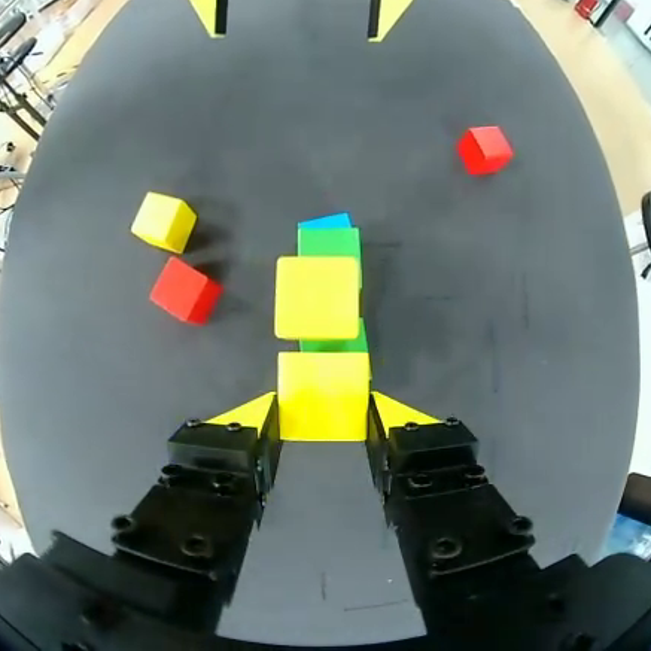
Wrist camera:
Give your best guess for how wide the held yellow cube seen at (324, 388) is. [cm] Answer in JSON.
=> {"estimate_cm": 2.9}
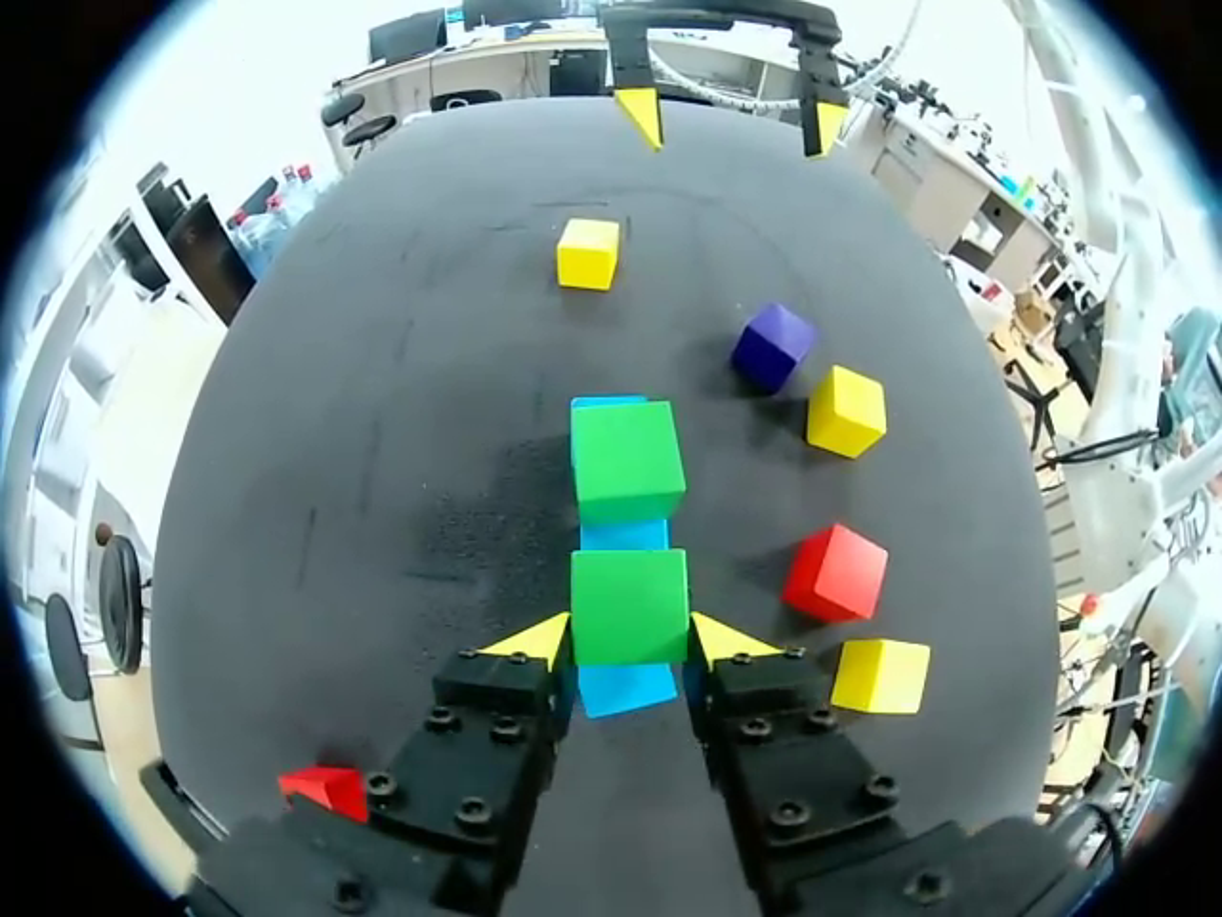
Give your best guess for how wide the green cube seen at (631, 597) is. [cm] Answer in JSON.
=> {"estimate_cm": 3.0}
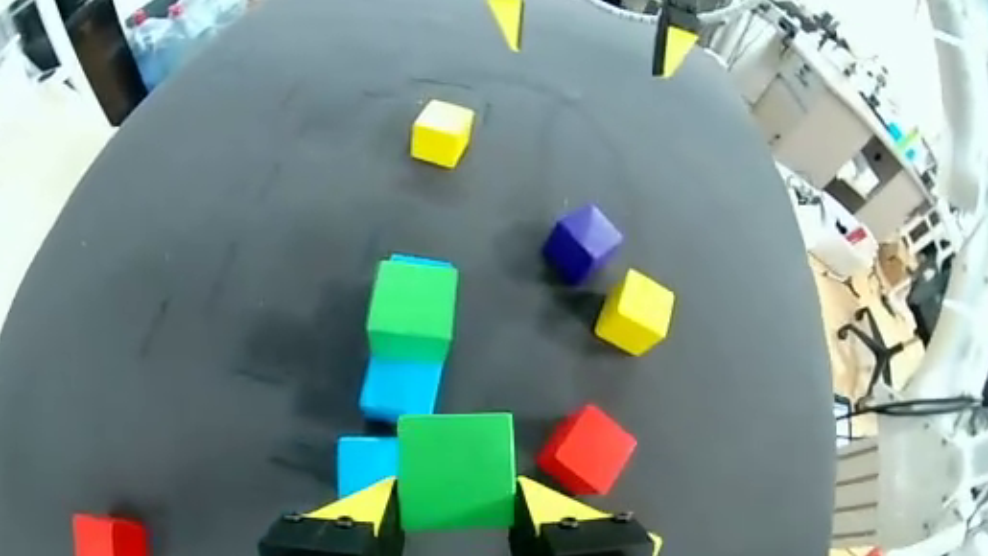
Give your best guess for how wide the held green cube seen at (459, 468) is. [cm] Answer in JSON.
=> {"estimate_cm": 3.0}
